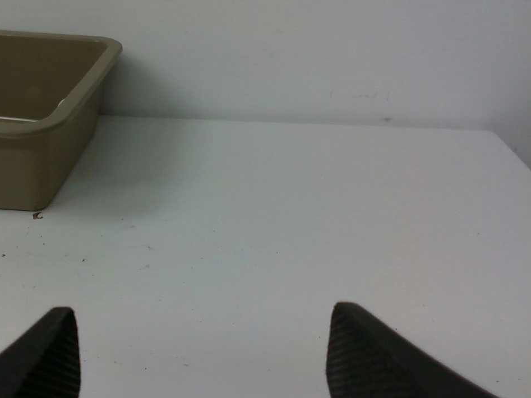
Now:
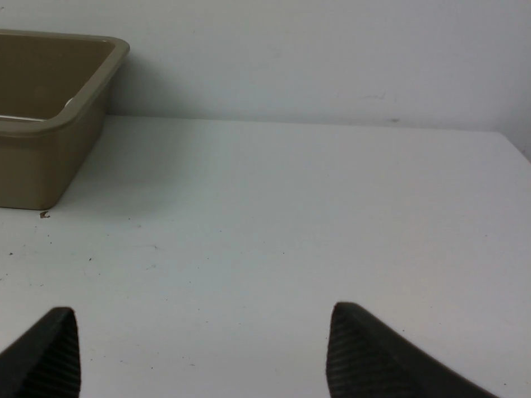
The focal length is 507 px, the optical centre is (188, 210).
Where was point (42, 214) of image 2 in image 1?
[35, 216]
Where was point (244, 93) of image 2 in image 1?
[237, 93]
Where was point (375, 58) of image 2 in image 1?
[368, 57]
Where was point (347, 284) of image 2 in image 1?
[341, 283]
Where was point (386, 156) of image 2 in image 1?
[379, 155]
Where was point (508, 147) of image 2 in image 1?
[500, 145]
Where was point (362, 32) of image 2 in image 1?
[354, 31]
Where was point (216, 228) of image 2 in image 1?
[210, 228]
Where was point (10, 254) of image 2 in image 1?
[3, 255]
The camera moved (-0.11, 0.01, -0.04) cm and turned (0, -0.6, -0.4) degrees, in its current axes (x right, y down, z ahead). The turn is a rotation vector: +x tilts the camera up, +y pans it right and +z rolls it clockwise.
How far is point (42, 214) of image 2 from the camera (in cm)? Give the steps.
Same point in image 1: (35, 216)
Lens distortion: small
Without the rotation = (35, 216) rotated by (0, 0.6, 0.4) degrees = (41, 215)
Shift in x = 41 − 42 = -1 px, too small to triangulate
Estimated depth ≈ 43.1 cm
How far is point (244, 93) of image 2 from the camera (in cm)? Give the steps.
Same point in image 1: (237, 93)
Lens distortion: small
Without the rotation = (237, 93) rotated by (0, 0.6, 0.4) degrees = (243, 93)
Shift in x = 243 − 244 = -1 px, too small to triangulate
Estimated depth ≈ 58.5 cm
